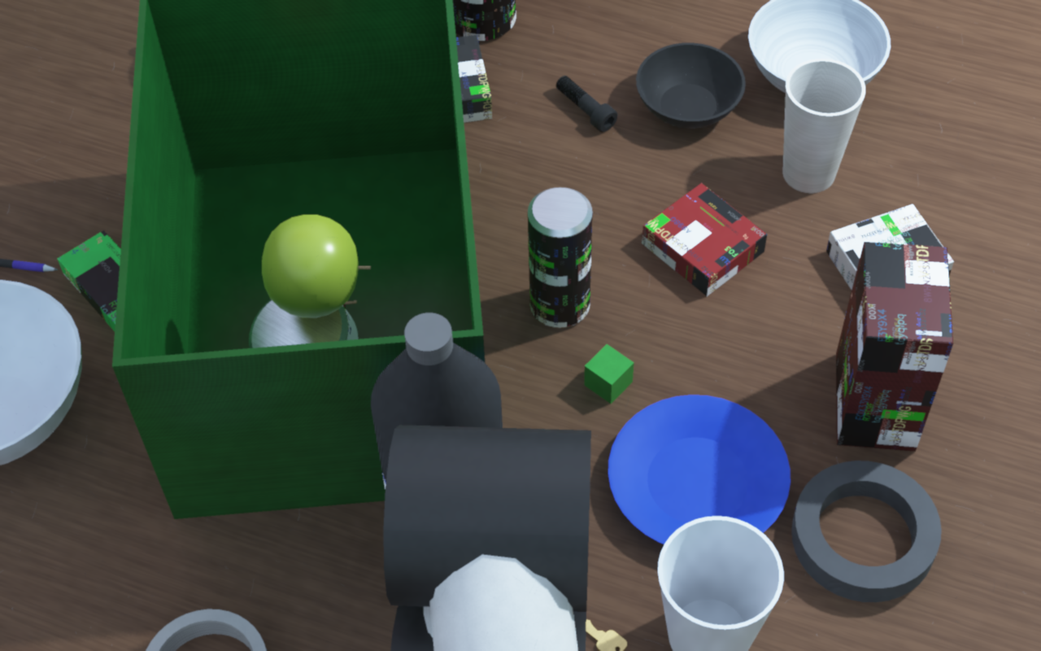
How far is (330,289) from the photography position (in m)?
1.228

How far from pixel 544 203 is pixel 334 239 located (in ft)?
0.589

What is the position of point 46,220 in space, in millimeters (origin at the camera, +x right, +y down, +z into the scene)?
(-440, -97, 1471)

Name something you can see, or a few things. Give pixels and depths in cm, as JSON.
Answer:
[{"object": "bowl", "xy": [690, 85], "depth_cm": 155.1}]

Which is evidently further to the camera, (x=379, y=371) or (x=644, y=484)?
(x=644, y=484)

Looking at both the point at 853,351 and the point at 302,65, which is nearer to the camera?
the point at 853,351

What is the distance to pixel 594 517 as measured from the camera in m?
1.278

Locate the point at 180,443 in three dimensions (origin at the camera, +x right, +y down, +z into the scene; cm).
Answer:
(-25.6, 8.9, 119.3)

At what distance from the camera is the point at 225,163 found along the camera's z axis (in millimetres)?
1497

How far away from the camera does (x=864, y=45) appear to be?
1.553 m

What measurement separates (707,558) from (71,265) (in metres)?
0.625

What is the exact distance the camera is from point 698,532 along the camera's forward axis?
45.77 inches

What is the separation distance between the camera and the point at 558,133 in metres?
1.523

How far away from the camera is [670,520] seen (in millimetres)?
1268

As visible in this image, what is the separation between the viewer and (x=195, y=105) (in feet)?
4.697

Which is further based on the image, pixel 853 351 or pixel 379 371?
pixel 853 351

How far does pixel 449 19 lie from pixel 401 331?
0.274 meters

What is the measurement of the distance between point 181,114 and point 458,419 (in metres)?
0.546
